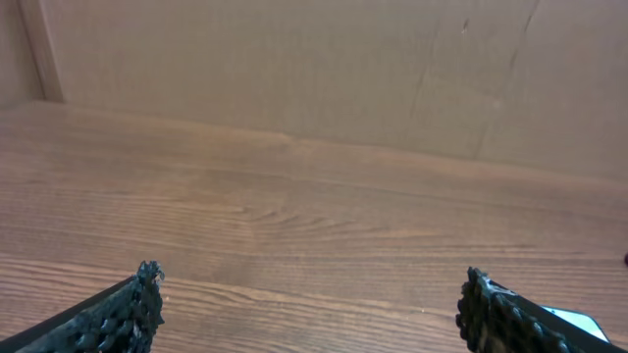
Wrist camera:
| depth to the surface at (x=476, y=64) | 55.0 centimetres |
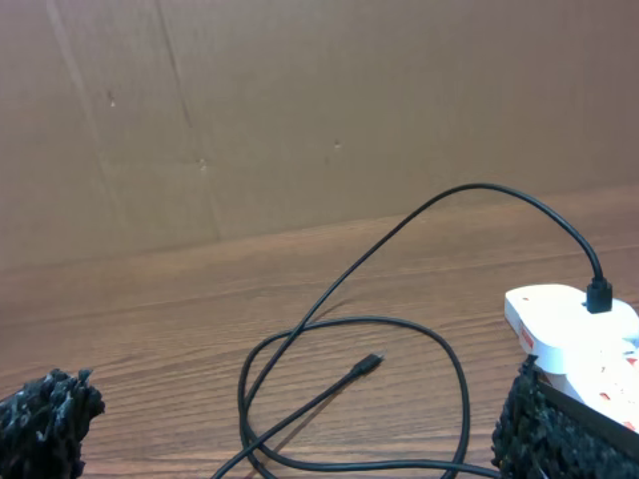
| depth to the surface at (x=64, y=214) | 64.1 centimetres |
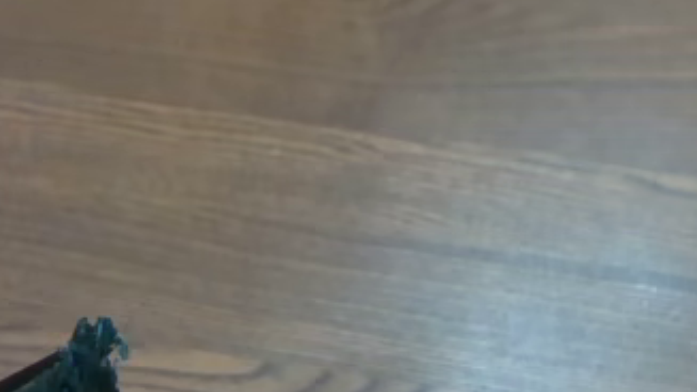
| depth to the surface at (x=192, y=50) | 53.0 centimetres |
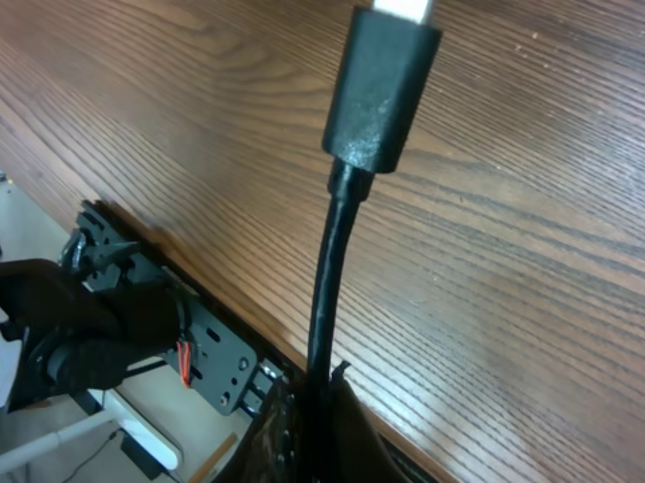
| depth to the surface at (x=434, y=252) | 29.6 centimetres |
